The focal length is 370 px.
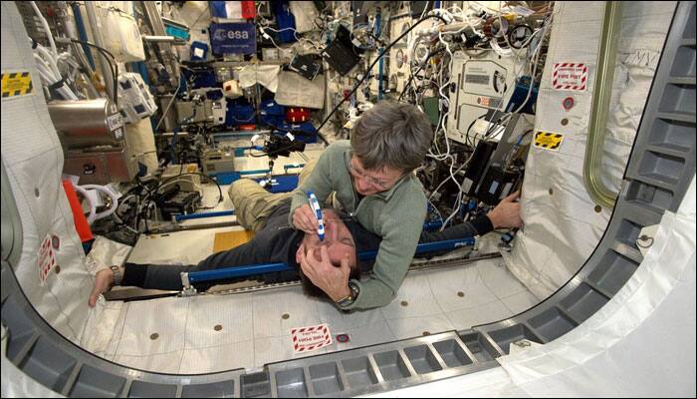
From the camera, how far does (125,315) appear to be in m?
1.46

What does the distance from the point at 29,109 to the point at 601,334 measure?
1622 millimetres

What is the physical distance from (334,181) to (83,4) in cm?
258

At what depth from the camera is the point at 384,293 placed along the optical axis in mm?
1473

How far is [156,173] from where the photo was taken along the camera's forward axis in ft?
12.4

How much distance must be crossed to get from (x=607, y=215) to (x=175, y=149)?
14.7 ft

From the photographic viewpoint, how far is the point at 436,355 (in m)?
1.16

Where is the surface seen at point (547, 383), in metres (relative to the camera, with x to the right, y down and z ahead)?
(0.49, 0.45, 0.89)

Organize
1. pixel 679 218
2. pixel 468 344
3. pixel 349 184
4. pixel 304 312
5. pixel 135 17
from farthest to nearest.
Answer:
1. pixel 135 17
2. pixel 349 184
3. pixel 304 312
4. pixel 468 344
5. pixel 679 218

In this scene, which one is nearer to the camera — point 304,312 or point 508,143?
point 304,312

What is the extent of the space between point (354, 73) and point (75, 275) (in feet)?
13.6

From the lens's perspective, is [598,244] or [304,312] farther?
[304,312]

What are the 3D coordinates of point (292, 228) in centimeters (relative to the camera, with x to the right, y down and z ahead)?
(-29, 15, 186)

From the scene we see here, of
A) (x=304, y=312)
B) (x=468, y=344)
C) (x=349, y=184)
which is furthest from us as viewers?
(x=349, y=184)

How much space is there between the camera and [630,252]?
1141 mm

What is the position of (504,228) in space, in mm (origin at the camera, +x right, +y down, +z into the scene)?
(955, 180, 2242)

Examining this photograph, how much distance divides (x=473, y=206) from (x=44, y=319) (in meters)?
2.25

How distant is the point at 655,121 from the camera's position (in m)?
0.99

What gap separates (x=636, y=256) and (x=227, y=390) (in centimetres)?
128

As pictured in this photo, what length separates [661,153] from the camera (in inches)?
38.8

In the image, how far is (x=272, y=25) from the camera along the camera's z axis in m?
6.72

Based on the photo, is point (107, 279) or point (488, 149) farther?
point (488, 149)

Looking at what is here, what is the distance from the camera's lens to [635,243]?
3.79ft
